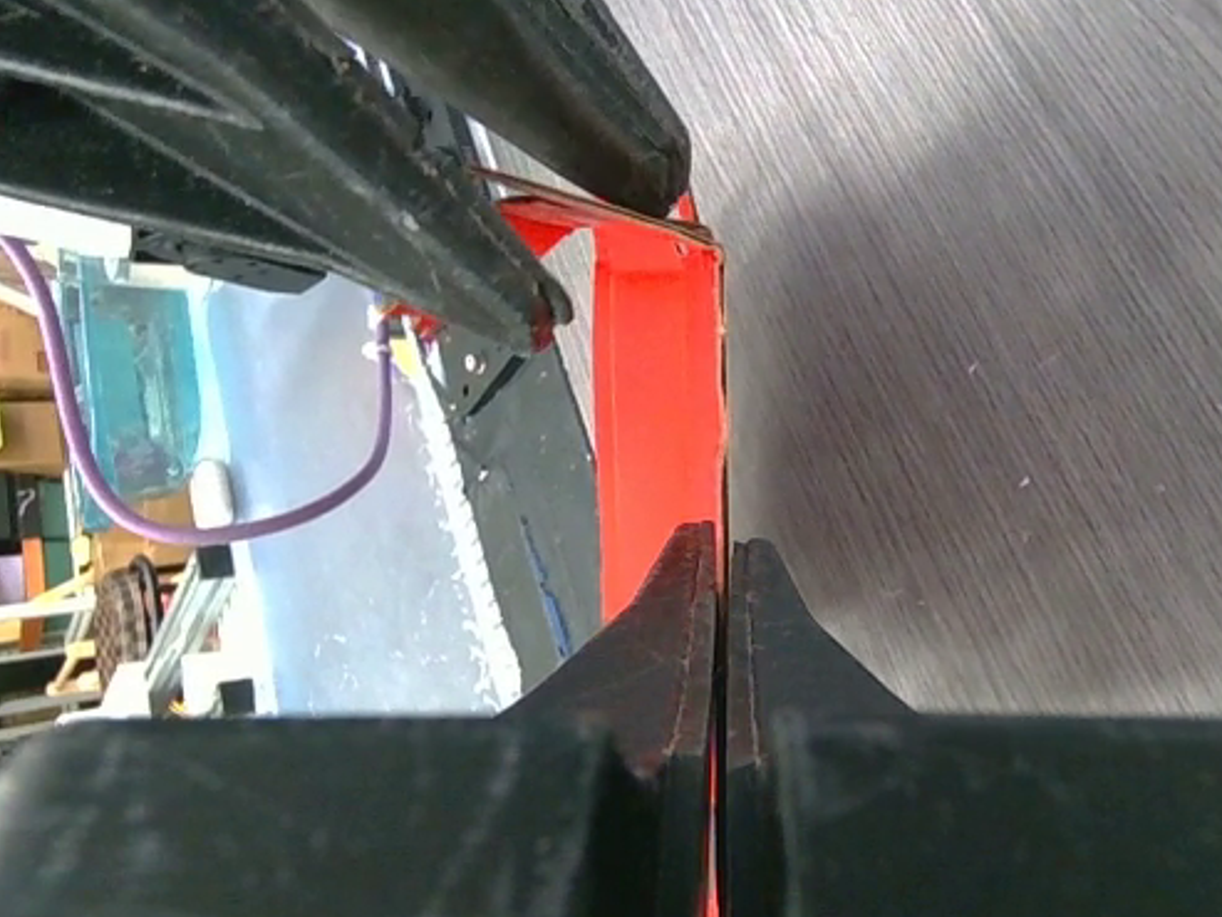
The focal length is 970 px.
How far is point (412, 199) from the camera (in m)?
0.095
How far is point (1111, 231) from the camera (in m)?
0.235
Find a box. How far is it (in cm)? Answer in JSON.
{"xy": [13, 432], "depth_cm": 337.0}
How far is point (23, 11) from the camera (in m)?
0.091
